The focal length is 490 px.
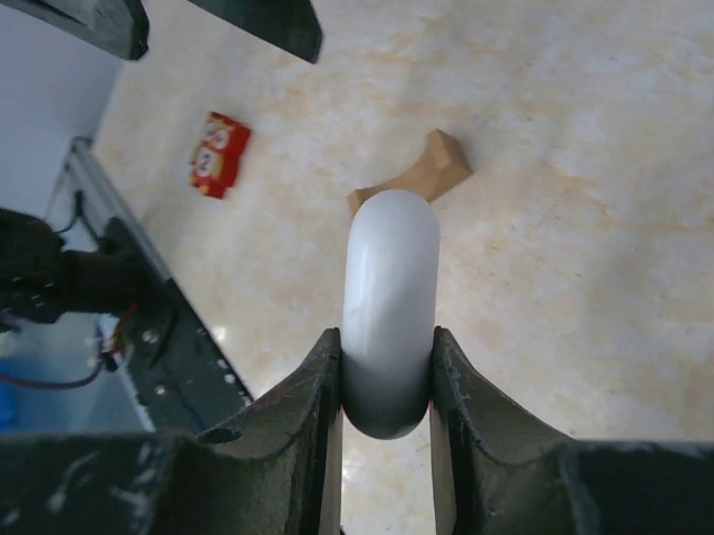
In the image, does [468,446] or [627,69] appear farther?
[627,69]

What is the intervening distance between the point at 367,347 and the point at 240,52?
1.404ft

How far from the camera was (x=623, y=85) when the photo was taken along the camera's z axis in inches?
9.04

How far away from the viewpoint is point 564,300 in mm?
238

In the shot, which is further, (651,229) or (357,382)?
(651,229)

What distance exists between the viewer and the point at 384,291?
0.386 ft

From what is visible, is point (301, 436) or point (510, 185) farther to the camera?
point (510, 185)

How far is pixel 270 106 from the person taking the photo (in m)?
0.42

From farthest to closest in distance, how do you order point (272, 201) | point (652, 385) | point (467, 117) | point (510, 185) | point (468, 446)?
point (272, 201) → point (467, 117) → point (510, 185) → point (652, 385) → point (468, 446)

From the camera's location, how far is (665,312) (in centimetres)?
20.6

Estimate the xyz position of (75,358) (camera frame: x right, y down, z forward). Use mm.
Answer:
(-342, 111, 628)

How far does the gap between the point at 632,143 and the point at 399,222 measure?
6.51 inches

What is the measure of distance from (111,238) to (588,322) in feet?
1.74

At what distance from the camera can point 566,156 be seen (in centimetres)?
24.5

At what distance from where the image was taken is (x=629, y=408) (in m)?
0.21

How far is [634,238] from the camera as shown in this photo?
218mm

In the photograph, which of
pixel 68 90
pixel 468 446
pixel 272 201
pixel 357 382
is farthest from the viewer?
pixel 68 90

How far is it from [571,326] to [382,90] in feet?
0.67

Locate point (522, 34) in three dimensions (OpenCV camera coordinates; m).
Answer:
(0.095, -0.133, 0.270)

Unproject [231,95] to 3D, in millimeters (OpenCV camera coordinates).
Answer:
(-116, -161, 469)

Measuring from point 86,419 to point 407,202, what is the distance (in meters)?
0.59

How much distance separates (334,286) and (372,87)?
0.468ft

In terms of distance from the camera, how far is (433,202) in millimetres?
300
